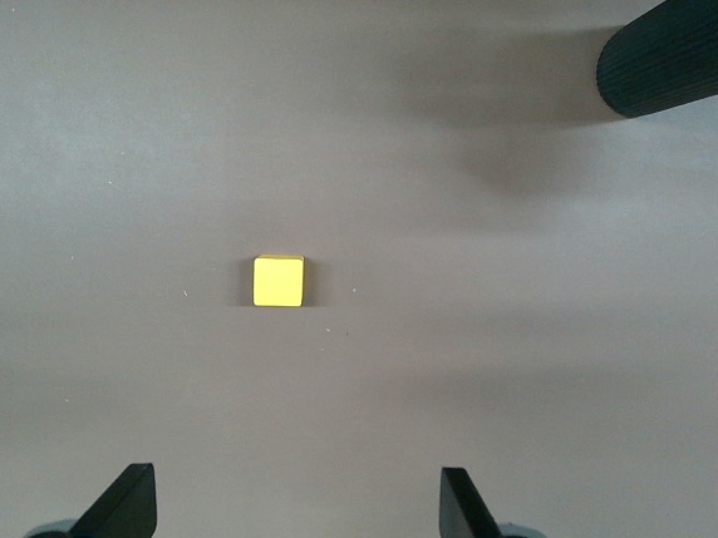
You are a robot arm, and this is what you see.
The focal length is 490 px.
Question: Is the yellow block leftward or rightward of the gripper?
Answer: Left

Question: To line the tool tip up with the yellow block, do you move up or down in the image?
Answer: Up

